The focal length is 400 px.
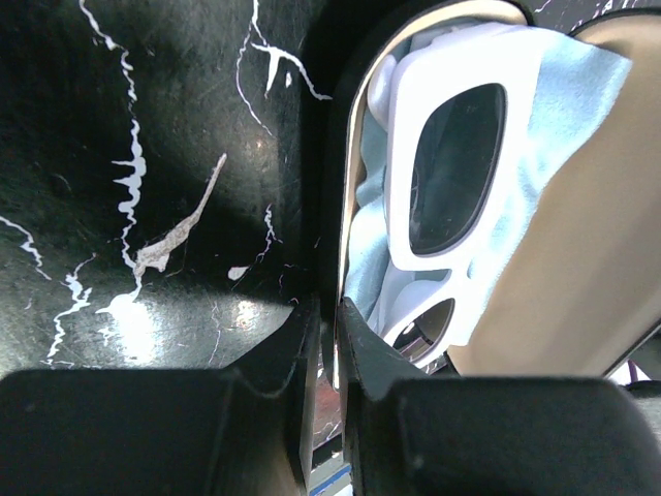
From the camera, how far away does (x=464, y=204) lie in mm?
122

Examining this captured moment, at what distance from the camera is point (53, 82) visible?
0.208ft

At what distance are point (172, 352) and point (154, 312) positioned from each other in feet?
0.07

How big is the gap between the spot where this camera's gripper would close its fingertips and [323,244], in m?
0.03

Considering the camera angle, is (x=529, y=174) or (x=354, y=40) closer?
(x=354, y=40)

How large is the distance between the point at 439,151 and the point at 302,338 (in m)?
0.07

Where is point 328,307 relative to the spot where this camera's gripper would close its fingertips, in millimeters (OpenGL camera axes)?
(1, 0, 11)

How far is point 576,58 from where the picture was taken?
9.6 centimetres

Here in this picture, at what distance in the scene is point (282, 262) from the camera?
0.420 ft

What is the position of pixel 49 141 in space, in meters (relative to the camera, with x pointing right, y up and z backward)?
(-0.048, 0.019, -0.068)

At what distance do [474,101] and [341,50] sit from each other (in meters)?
0.04

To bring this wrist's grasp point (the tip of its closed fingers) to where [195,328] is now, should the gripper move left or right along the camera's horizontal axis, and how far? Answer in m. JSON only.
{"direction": "left", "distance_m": 0.039}

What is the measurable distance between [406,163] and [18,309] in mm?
90

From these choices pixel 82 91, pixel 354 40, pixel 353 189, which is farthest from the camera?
pixel 353 189

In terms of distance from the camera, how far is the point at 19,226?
0.07 meters

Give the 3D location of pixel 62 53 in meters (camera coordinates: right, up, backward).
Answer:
(-0.042, 0.031, -0.062)

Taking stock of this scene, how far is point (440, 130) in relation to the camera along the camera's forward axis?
113 mm

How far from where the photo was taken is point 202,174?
9.0 cm

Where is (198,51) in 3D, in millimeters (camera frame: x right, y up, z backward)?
(-25, 37, -74)

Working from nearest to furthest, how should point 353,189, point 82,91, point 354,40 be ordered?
point 82,91 → point 354,40 → point 353,189

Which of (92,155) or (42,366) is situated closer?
(92,155)

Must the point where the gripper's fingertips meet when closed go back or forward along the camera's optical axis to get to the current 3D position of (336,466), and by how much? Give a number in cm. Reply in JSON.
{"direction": "forward", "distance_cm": 19.4}

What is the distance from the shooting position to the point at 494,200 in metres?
0.12

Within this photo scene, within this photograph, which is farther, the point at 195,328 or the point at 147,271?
the point at 195,328

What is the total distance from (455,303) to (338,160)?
0.242 ft

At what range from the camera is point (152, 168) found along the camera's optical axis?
8.2cm

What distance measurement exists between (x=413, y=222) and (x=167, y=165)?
0.240 ft
